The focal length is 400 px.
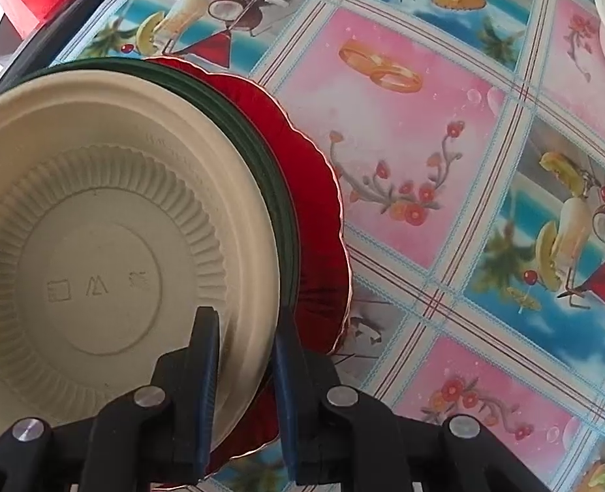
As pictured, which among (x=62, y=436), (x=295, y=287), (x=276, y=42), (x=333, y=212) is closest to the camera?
(x=62, y=436)

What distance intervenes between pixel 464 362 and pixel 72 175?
205mm

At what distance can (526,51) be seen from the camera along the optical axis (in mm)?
226

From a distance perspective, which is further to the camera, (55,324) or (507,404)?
(507,404)

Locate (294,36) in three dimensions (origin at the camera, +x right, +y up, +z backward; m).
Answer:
(-0.002, 0.129, -0.226)

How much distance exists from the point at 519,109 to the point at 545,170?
41 mm

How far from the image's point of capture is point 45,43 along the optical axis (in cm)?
22.6

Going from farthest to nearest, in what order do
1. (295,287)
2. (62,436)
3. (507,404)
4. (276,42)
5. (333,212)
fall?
(276,42)
(507,404)
(333,212)
(295,287)
(62,436)

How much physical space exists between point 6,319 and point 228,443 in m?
0.106

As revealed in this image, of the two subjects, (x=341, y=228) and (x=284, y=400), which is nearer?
(x=284, y=400)

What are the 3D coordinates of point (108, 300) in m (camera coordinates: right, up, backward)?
(-0.076, -0.023, -0.146)

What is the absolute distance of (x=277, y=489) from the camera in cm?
17.8

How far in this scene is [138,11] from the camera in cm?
23.2

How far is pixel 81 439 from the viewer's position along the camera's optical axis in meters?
0.065

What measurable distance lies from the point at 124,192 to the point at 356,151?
123 mm

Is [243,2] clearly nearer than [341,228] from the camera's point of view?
No

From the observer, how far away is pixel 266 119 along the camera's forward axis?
16.7cm

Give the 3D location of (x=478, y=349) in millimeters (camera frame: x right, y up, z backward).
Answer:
(94, -55, -194)

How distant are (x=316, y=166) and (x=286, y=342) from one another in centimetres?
8.6

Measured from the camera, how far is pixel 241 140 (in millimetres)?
132

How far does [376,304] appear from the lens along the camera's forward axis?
0.649 feet

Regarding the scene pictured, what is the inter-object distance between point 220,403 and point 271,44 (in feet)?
0.676

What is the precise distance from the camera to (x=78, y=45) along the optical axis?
0.228m
